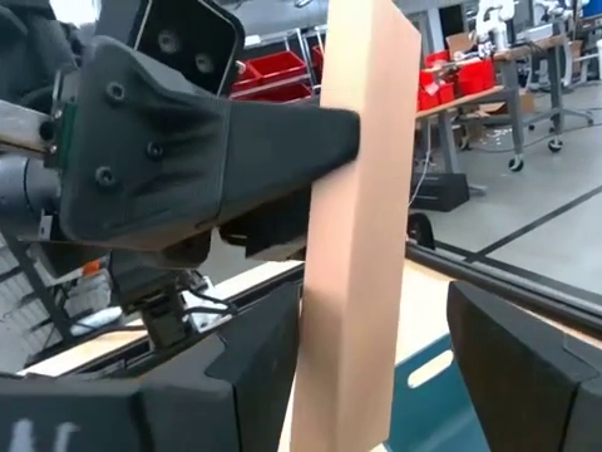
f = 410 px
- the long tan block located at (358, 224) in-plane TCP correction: Left by 0.004 m, then up by 0.021 m.
